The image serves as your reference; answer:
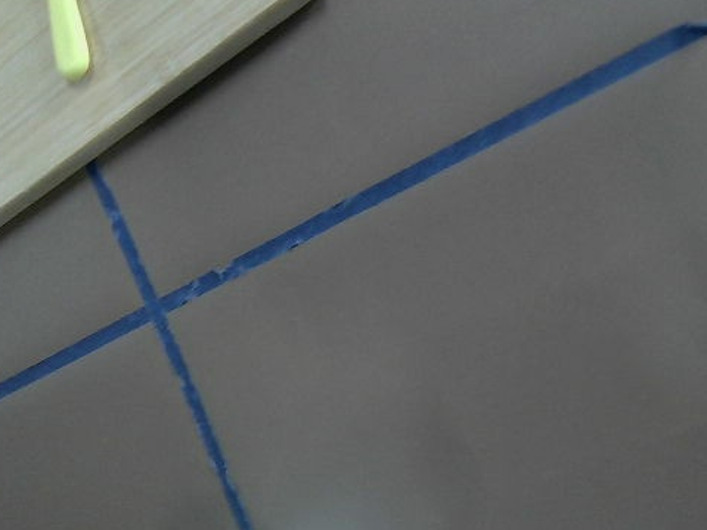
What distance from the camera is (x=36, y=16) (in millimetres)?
403

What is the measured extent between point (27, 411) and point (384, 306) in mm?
249

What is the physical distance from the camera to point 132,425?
40.5cm

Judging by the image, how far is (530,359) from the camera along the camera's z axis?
0.325 m

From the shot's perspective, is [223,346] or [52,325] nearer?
[223,346]

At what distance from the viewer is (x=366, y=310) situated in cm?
35.3

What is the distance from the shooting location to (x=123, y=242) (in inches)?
15.90

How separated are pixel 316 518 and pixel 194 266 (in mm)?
156

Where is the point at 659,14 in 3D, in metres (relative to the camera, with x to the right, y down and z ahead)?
(0.134, -0.110, 0.303)

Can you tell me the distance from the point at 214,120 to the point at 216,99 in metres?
0.011

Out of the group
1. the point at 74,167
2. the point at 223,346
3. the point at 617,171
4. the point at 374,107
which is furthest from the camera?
the point at 74,167

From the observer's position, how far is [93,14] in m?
0.389

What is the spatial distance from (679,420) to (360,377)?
0.500ft

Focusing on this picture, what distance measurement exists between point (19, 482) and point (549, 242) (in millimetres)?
362

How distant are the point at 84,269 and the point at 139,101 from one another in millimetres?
109

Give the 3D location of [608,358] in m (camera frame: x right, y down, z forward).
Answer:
(0.118, 0.043, 0.313)

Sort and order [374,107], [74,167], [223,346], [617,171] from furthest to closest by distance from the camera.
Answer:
1. [74,167]
2. [223,346]
3. [374,107]
4. [617,171]

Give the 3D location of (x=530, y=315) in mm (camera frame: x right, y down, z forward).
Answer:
(85, 24, 324)

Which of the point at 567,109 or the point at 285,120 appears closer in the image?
the point at 567,109

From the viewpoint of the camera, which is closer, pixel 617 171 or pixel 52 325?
pixel 617 171

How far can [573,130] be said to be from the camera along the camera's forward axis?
0.316 meters

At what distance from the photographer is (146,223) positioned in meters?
0.398

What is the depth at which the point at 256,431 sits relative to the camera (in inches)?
14.84
